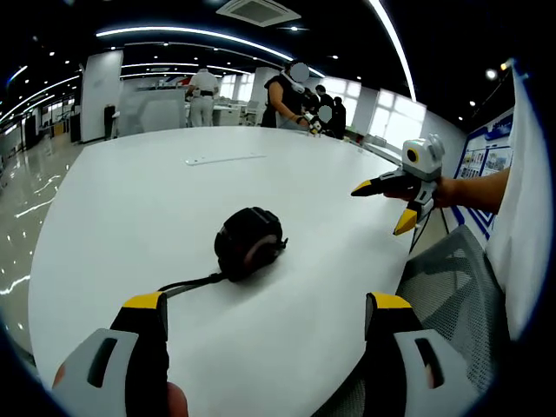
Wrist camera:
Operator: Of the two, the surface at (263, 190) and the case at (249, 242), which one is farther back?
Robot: surface at (263, 190)
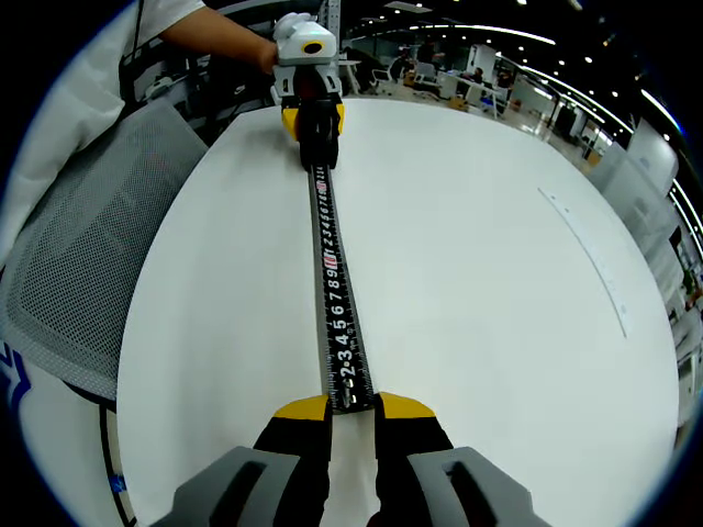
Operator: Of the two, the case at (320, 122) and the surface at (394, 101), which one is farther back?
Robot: surface at (394, 101)
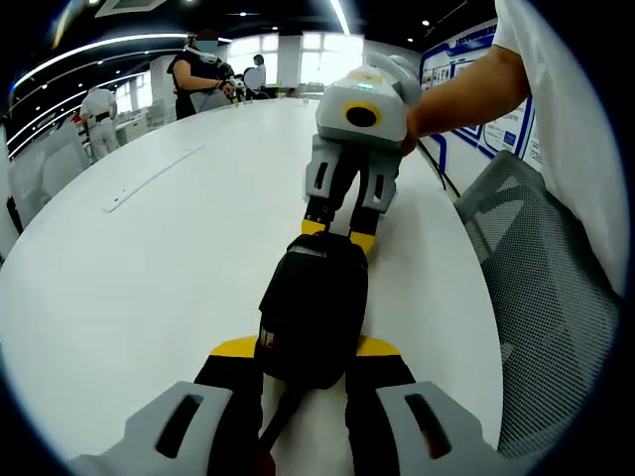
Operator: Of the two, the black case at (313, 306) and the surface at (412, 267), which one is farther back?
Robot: surface at (412, 267)
